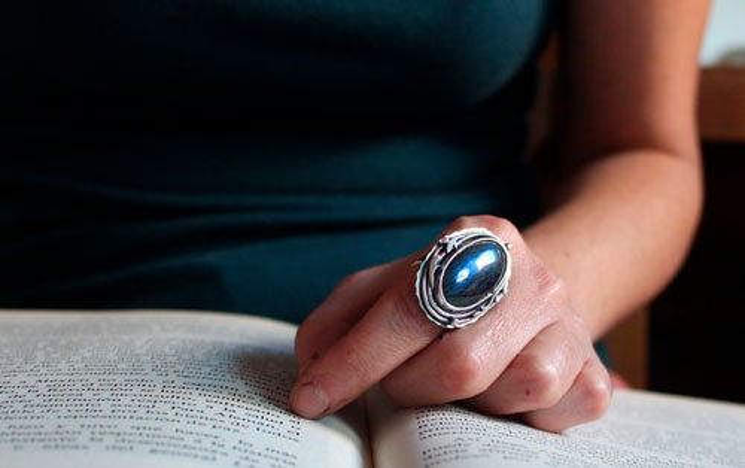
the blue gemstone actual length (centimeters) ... 2.1
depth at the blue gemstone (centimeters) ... 30.9
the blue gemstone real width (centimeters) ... 1.4
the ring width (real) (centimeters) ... 2.4
